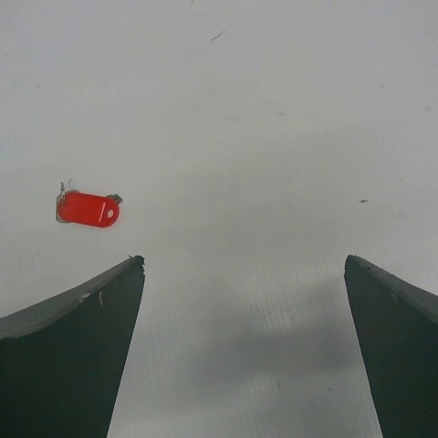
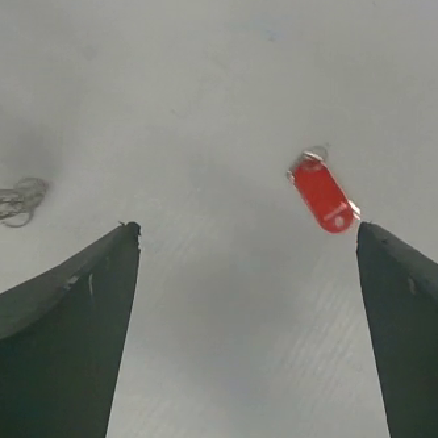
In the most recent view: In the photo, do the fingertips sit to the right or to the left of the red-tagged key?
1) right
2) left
2) left

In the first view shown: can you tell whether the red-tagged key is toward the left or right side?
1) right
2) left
2) left

